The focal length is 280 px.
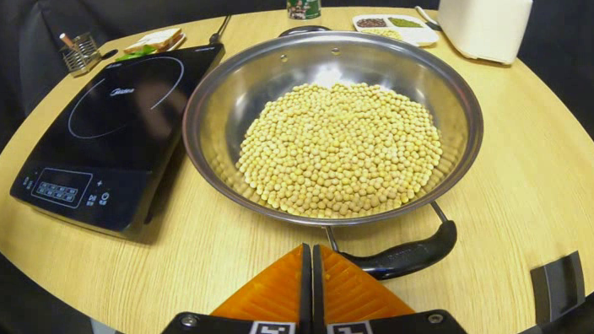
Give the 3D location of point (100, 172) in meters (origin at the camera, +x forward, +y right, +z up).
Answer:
(0.203, -0.181, -0.013)

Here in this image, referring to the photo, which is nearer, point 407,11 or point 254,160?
point 254,160

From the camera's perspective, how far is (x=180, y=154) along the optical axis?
0.895 ft

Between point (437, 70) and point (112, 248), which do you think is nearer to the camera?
point (112, 248)

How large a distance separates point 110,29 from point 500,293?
1.169 meters

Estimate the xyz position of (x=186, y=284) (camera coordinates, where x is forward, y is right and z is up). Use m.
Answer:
(0.182, -0.087, -0.108)

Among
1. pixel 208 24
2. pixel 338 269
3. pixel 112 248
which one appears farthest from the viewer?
pixel 208 24

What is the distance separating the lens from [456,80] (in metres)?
0.209

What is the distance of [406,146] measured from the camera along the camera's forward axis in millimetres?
227

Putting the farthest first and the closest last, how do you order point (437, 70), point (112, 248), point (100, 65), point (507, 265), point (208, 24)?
point (208, 24) > point (100, 65) > point (437, 70) > point (112, 248) > point (507, 265)

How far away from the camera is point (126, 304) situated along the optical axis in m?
0.165

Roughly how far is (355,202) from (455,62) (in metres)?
0.361

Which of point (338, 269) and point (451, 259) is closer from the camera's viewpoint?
point (338, 269)

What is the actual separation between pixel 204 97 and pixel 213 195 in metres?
0.101

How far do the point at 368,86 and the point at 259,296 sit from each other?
26.3 centimetres

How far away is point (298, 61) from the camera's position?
0.286m

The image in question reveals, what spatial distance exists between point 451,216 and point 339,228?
0.098m

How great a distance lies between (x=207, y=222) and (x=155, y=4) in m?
0.800

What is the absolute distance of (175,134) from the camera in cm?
24.2

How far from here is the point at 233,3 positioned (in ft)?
2.044

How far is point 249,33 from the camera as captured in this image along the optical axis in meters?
0.520

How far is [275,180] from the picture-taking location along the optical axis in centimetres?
22.3

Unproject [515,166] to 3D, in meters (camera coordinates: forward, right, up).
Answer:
(0.226, 0.238, -0.009)
